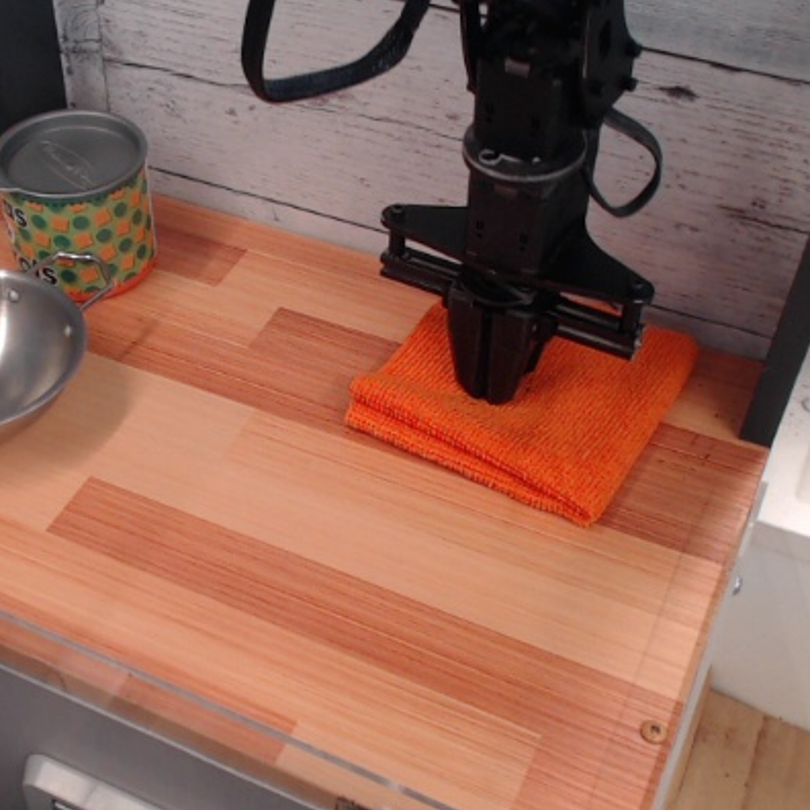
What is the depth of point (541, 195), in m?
0.411
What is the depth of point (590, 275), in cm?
43.6
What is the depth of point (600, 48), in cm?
37.3
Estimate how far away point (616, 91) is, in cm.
40.4
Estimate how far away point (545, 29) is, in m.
0.398
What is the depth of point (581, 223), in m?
0.455
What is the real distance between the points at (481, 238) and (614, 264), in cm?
4.8
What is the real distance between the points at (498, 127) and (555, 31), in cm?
3.4
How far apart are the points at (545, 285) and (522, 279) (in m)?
0.008
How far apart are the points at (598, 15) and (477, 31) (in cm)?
4.6
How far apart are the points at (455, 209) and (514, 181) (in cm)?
6.3
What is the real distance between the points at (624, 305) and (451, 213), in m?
0.074
